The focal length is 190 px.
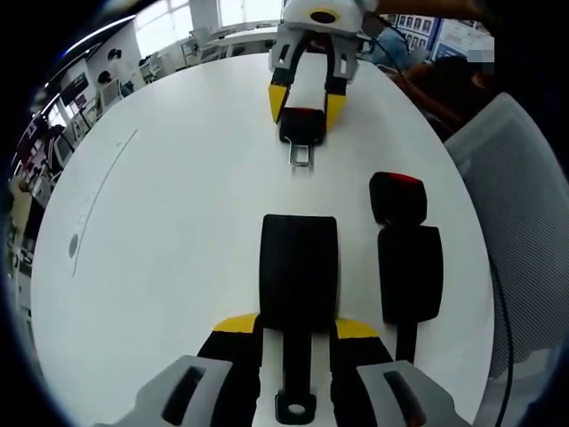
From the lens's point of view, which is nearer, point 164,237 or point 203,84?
point 164,237

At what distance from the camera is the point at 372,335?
7.6cm

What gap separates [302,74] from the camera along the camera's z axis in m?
0.304

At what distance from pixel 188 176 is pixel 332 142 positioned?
16.8 cm

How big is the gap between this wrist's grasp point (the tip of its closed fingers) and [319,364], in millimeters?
46

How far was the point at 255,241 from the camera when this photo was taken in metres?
0.151

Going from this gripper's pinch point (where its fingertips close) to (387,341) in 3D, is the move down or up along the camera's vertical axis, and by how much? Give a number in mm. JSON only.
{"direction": "down", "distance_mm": 33}

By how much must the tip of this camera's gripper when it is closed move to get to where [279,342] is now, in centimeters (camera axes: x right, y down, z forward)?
(-1.3, 2.5, 0.3)

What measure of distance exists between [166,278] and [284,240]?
0.373 ft

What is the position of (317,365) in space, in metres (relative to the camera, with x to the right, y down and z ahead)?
(0.019, 0.102, 0.111)

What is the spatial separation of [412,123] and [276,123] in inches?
9.23

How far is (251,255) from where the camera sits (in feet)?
0.479

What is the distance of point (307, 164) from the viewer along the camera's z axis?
18.5cm

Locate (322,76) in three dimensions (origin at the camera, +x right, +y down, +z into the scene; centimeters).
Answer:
(6.4, -32.2, 30.3)

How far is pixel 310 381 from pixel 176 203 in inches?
7.93

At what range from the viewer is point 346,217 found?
16.1 cm

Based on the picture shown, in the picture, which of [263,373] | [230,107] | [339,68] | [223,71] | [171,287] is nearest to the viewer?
[263,373]

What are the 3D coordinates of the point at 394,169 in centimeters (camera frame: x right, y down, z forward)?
(11.8, -6.7, 18.8)

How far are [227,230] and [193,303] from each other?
0.225ft

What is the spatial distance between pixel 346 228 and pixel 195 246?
132 mm

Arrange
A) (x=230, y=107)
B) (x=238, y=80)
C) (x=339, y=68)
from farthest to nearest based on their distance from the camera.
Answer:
1. (x=238, y=80)
2. (x=230, y=107)
3. (x=339, y=68)

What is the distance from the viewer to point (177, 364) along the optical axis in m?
0.047

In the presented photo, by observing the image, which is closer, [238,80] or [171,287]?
[171,287]

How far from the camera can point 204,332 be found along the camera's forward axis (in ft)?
0.390

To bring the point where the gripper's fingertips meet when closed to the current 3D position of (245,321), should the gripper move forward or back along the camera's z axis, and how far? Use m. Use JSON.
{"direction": "back", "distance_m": 0.025}

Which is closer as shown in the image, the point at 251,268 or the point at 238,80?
the point at 251,268

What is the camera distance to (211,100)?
0.256m
